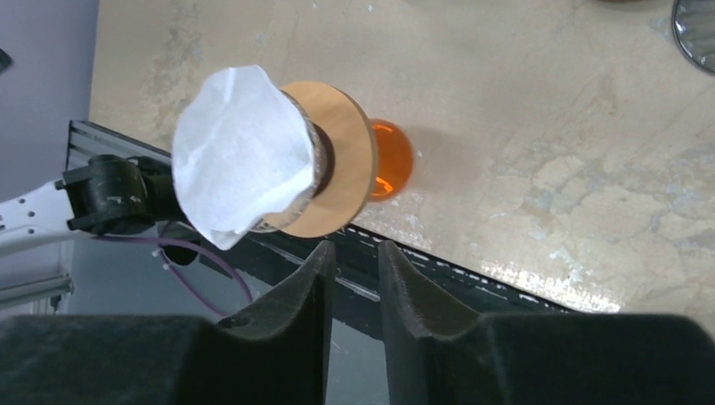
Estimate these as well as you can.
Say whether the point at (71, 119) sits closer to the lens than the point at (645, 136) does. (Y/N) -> N
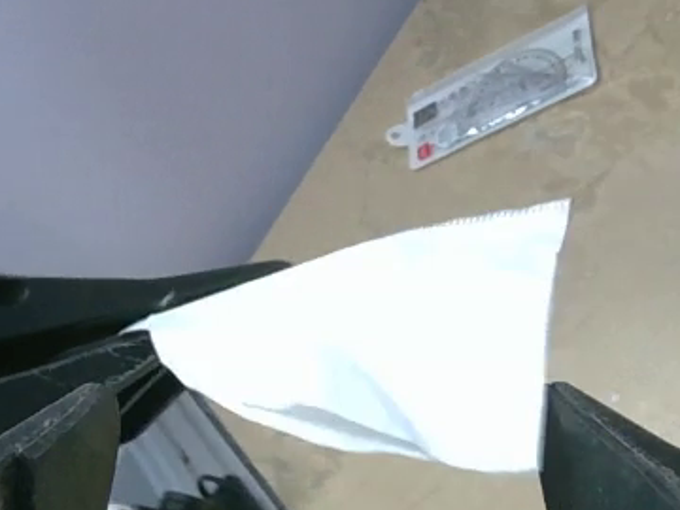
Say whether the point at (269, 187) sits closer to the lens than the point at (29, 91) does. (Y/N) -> N
